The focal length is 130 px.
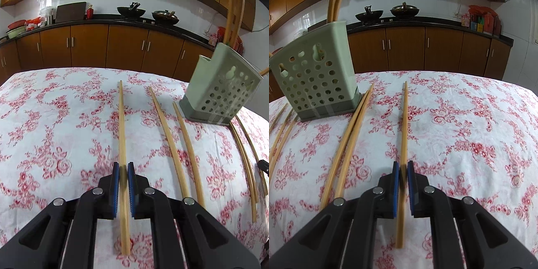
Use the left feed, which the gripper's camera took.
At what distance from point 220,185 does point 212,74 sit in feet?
0.484

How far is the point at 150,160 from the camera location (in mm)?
137

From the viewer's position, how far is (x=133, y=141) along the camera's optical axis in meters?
0.149

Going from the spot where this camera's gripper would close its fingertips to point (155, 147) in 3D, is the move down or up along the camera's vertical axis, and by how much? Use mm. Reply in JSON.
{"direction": "up", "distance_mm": 20}

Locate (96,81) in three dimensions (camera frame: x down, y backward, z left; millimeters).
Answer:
(-100, -217, 69)

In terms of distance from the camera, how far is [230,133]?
0.209 meters

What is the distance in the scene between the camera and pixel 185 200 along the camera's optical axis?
0.219 ft

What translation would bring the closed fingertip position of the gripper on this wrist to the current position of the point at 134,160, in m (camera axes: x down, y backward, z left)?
(-0.007, -0.004, -0.011)

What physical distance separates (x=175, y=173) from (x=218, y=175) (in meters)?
0.070

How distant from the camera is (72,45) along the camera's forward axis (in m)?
0.895

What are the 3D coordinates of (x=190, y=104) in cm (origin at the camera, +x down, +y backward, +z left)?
(-4.9, -19.3, -9.4)

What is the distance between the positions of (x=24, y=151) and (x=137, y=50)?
1242 millimetres

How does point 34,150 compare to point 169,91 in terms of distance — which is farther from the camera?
point 169,91

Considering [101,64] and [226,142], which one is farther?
[101,64]

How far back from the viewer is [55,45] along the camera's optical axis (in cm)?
84.7

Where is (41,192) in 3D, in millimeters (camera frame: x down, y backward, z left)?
(56, -88, 86)

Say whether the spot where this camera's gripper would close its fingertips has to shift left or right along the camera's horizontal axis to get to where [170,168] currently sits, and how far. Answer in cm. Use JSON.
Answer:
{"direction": "right", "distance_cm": 5.2}

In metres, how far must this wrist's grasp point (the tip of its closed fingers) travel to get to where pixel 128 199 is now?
0.035

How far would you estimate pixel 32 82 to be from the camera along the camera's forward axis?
19.5 centimetres

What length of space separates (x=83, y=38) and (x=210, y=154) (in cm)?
129.3

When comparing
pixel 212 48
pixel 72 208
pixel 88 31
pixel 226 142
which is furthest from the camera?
pixel 212 48

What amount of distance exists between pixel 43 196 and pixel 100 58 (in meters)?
1.283

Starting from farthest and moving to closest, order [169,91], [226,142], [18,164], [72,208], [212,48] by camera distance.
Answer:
[212,48]
[169,91]
[226,142]
[18,164]
[72,208]

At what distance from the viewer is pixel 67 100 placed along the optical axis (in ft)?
0.573

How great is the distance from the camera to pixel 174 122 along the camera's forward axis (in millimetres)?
187

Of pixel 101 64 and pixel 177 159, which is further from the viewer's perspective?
pixel 101 64

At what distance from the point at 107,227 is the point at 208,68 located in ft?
0.720
